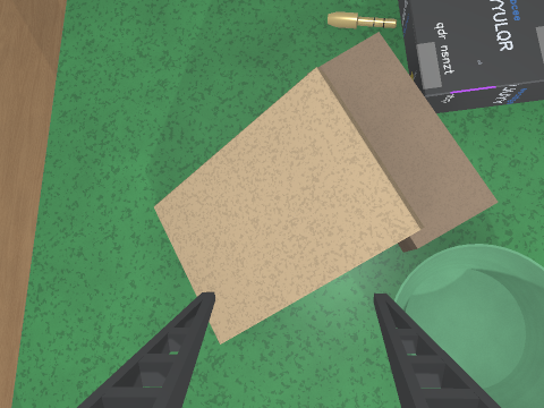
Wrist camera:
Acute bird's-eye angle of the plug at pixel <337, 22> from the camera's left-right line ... 10 deg
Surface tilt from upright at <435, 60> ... 90 deg
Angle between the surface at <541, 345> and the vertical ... 23 deg
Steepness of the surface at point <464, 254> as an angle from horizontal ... 72 deg
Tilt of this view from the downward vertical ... 15 deg
